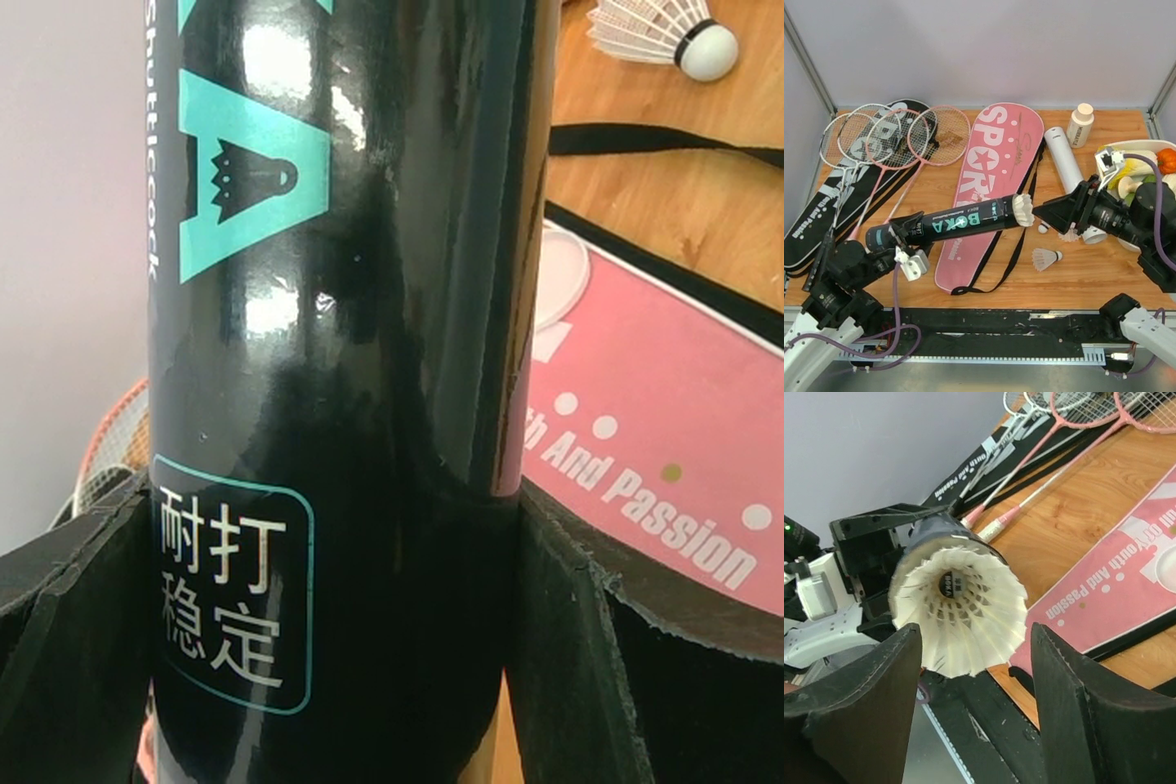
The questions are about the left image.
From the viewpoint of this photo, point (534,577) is 11 centimeters away.
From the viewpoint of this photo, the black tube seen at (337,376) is 9 centimeters away.
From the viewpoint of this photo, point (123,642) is 10 centimeters away.
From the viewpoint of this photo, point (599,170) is 42 centimeters away.
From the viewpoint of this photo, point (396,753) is 10 centimeters away.
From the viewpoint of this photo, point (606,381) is 34 centimeters away.
